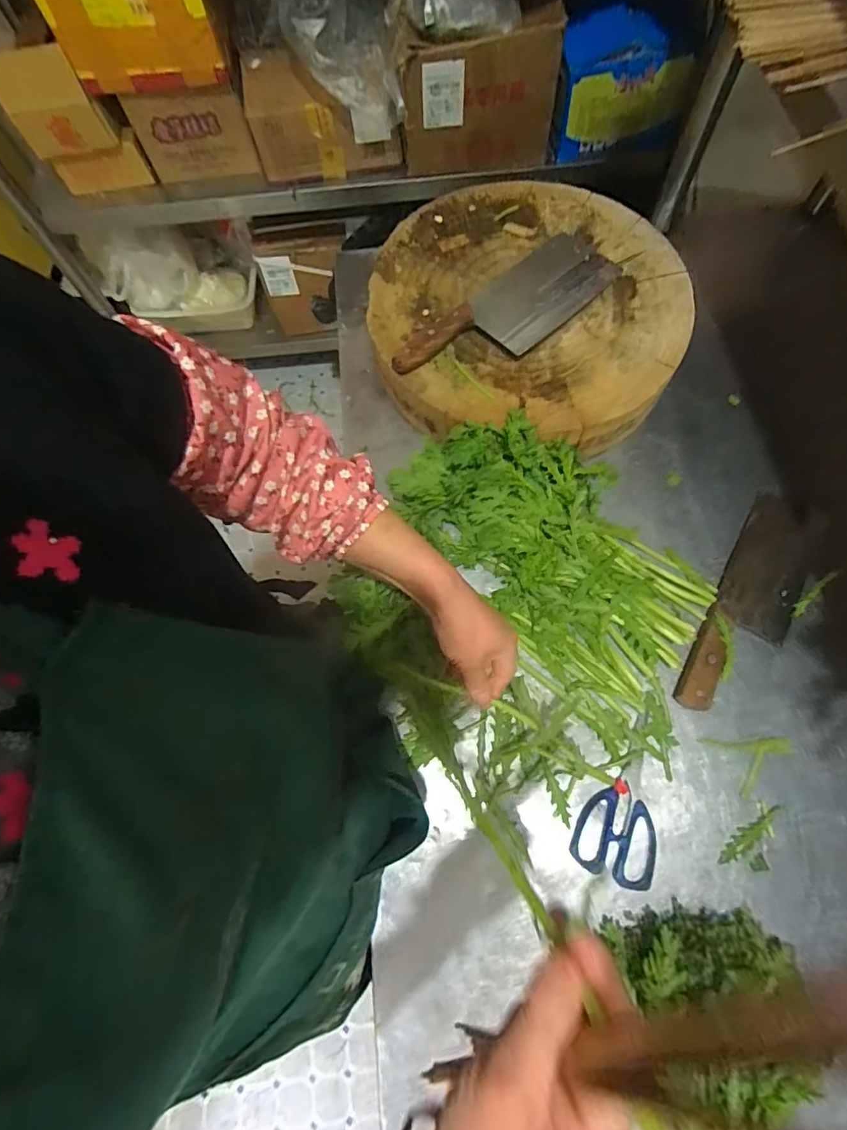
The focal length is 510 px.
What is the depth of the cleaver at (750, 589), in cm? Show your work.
Endpoints: (786, 500), (699, 711)
Actual span ≈ 26.2 cm
Span in pixels = √((786 - 699)² + (711 - 500)²) = 228 px
Depth = focal length × actual span / span in pixels = 510 × 26.2 / 228 = 58.6 cm
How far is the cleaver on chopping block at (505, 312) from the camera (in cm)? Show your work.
Endpoints: (400, 375), (594, 244)
Actual span ≈ 29.2 cm
Span in pixels = √((594 - 400)² + (375 - 244)²) = 234 px
Depth = focal length × actual span / span in pixels = 510 × 29.2 / 234 = 63.6 cm
